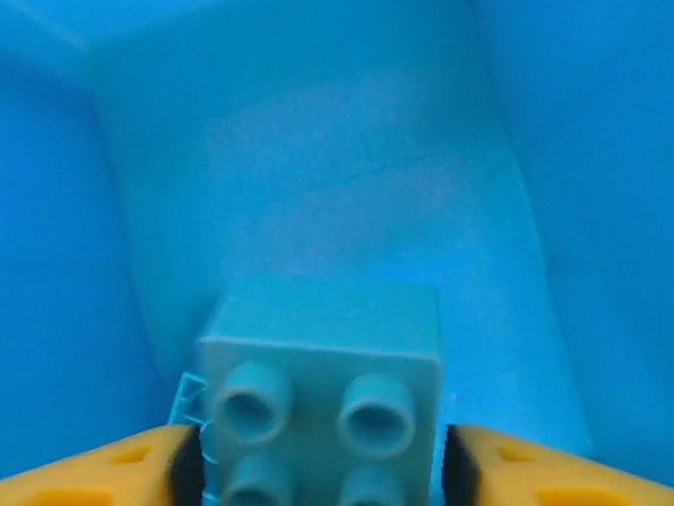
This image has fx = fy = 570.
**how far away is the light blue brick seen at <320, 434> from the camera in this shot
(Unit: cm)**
The distance from the camera to the light blue brick seen at <320, 434> comes out to 8.3 cm.

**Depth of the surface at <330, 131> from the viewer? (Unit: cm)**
Looking through the camera, the surface at <330, 131> is about 17.9 cm away.

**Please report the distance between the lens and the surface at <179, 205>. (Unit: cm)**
The depth at the surface at <179, 205> is 18.5 cm.

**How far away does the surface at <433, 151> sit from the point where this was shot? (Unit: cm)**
From the viewpoint of this photo, the surface at <433, 151> is 17.5 cm away.

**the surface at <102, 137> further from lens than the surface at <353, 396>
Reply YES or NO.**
YES.

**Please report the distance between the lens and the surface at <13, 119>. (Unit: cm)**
The depth at the surface at <13, 119> is 14.4 cm.

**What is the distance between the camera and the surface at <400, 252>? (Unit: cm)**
The camera is separated from the surface at <400, 252> by 17.7 cm.

